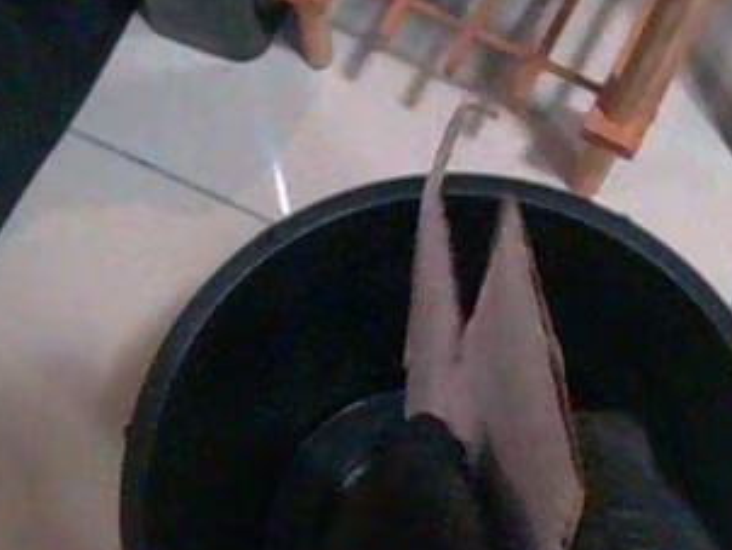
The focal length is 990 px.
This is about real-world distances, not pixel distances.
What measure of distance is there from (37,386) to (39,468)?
0.170 ft

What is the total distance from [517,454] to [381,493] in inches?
0.46

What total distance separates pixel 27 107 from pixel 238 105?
0.449 ft

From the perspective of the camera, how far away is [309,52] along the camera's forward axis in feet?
2.232

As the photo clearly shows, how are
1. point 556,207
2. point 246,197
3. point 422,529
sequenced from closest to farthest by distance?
point 422,529
point 556,207
point 246,197

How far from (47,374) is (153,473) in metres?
0.290

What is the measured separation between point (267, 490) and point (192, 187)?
21.8 cm

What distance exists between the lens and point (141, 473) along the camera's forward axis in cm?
35.6

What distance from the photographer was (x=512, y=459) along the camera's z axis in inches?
3.01

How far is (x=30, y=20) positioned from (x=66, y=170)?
0.117m

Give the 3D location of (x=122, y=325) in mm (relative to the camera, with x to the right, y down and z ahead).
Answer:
(-155, 34, 638)

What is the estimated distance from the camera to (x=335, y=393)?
1.880 ft

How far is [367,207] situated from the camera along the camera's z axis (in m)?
0.390

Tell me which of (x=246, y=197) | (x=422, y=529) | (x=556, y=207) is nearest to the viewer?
(x=422, y=529)

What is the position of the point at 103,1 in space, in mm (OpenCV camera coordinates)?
(-163, -169, 644)

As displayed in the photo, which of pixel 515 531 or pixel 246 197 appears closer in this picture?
pixel 515 531

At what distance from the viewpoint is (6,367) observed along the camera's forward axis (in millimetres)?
628

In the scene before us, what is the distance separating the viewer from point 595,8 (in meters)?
0.712

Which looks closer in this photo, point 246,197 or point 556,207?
point 556,207

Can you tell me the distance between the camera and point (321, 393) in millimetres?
563

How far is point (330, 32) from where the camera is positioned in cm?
66.8

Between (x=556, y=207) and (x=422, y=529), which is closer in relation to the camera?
(x=422, y=529)

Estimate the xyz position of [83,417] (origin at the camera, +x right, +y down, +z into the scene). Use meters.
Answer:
(-0.176, 0.090, 0.618)
